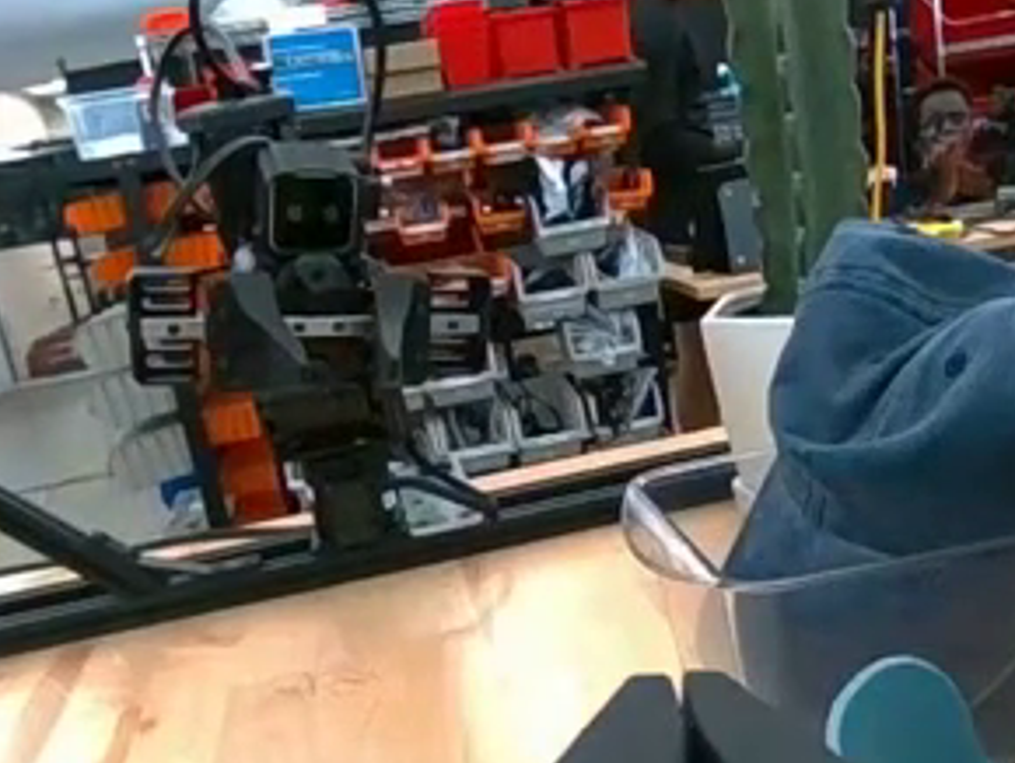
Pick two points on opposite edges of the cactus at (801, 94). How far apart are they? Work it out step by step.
Physical size ≈ 6.1 cm
Edge pixels: (744, 103), (855, 86)
Size in pixels = √((855 - 744)² + (103 - 86)²) = 112 px
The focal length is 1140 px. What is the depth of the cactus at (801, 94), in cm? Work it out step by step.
Depth = focal length × physical size / size in pixels = 1140 × 6.1 / 112 = 62.1 cm
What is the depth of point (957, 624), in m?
0.393
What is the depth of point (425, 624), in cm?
66.0
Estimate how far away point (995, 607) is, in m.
0.391
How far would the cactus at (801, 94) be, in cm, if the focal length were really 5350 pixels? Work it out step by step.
Depth = focal length × physical size / size in pixels = 5350 × 6.1 / 112 = 291.4 cm
